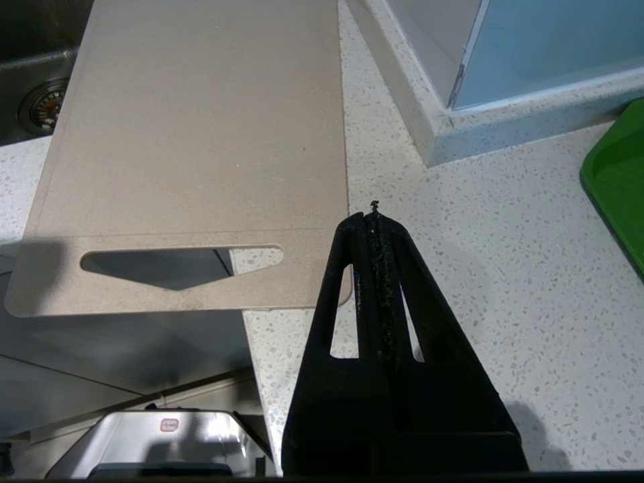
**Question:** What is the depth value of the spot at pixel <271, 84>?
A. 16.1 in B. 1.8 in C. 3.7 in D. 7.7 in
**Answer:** A. 16.1 in

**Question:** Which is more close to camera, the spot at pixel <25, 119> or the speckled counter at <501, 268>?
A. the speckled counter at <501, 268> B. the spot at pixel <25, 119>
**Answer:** A. the speckled counter at <501, 268>

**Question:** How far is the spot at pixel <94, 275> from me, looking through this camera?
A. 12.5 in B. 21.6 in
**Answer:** A. 12.5 in

